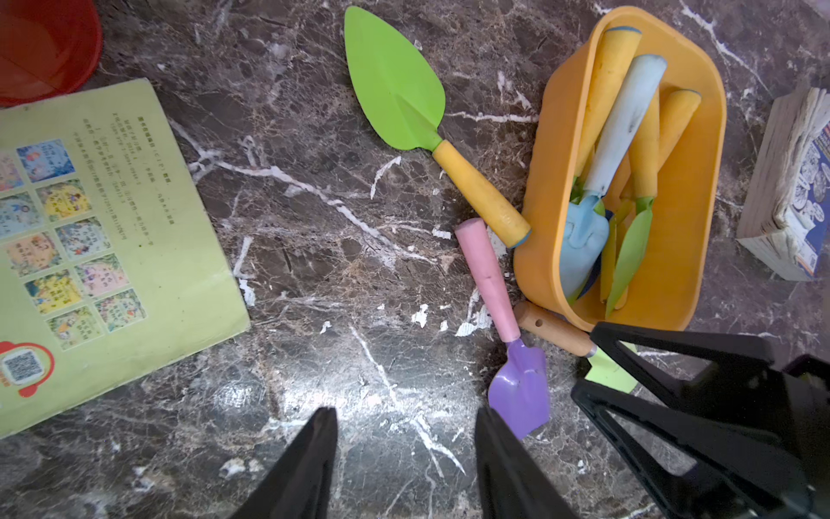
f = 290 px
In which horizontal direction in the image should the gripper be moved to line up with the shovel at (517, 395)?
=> Right
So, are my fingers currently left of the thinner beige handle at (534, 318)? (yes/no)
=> Yes
